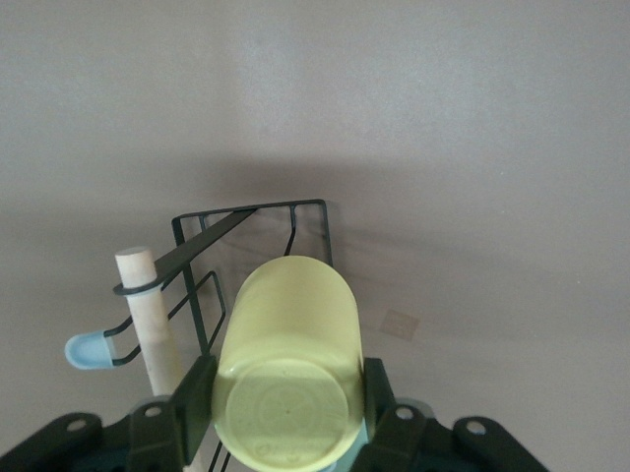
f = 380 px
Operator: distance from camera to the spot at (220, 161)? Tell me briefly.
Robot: The distance between the lens and the spot at (220, 161) is 313 millimeters.
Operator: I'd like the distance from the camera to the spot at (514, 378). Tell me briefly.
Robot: Relative to the camera, the spot at (514, 378) sits at a depth of 336 millimeters.
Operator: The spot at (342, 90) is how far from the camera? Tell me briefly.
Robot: The spot at (342, 90) has a depth from the camera of 291 millimeters.
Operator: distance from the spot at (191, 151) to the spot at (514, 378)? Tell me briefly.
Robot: distance from the spot at (191, 151) to the spot at (514, 378) is roughly 342 millimeters
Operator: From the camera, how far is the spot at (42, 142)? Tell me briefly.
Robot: The spot at (42, 142) sits 324 millimeters from the camera.
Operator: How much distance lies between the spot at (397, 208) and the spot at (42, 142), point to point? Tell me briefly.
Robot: The 3D distance between the spot at (397, 208) and the spot at (42, 142) comes to 306 millimeters.
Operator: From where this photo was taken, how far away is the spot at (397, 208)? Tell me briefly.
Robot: The spot at (397, 208) sits 309 millimeters from the camera.
